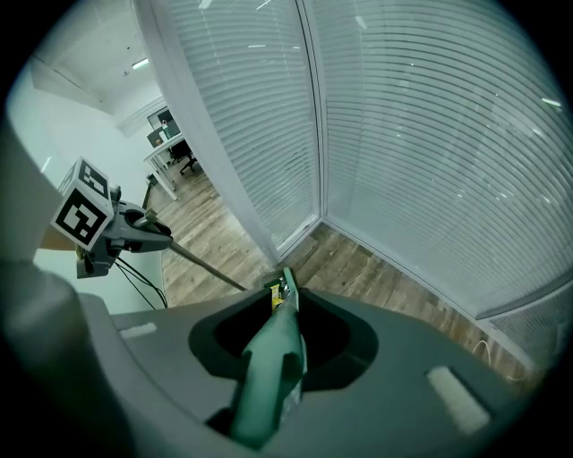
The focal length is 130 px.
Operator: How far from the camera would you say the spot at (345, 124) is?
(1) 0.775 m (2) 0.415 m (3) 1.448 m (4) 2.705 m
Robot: (2) 0.415 m
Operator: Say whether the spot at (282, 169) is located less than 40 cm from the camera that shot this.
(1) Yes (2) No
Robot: (2) No
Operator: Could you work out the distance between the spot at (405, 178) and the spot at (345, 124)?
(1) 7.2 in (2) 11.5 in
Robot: (2) 11.5 in
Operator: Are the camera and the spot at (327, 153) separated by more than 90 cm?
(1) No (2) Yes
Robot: (1) No
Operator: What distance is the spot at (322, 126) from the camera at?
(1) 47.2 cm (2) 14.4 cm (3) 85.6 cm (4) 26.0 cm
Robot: (1) 47.2 cm
